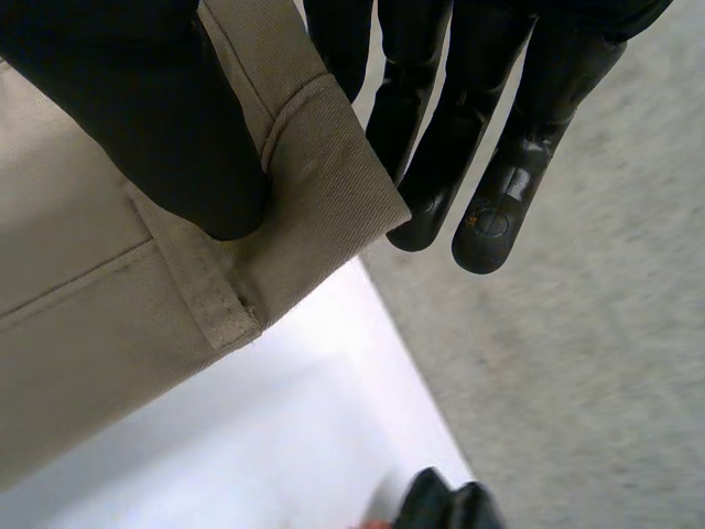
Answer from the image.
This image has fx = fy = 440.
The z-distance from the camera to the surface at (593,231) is 0.59 m.
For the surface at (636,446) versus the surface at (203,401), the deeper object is the surface at (636,446).
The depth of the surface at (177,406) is 0.36 m.
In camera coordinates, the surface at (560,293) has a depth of 0.61 m.
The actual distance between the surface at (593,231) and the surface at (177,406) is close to 0.55 m.
